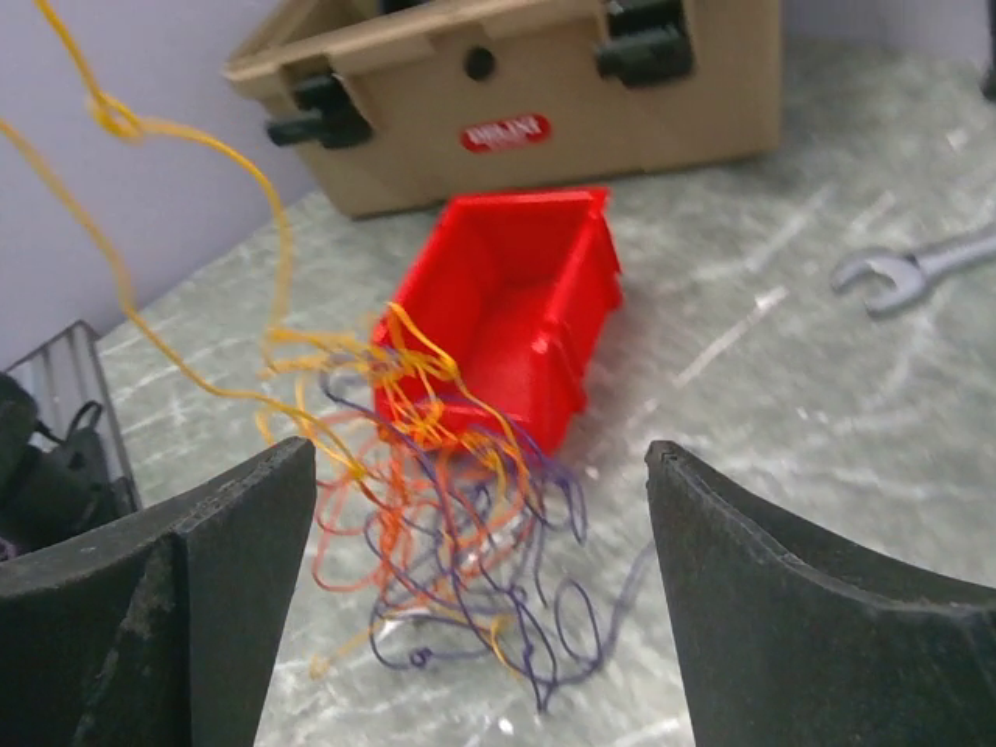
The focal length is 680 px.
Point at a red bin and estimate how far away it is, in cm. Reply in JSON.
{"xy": [508, 294], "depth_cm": 52.0}
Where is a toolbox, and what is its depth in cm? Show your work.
Location: (439, 100)
Opposite edges: (263, 108), (778, 108)
Apparent size = 778 - 263 = 515 px
Actual size ~ 40.9 cm
Distance from the camera = focal length * actual size / apparent size = 680 * 40.9 / 515 = 54.0 cm
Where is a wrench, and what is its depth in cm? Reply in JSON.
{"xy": [920, 268], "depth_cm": 40.5}
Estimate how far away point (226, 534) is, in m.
0.101
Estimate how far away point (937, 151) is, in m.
0.471
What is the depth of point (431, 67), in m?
0.507
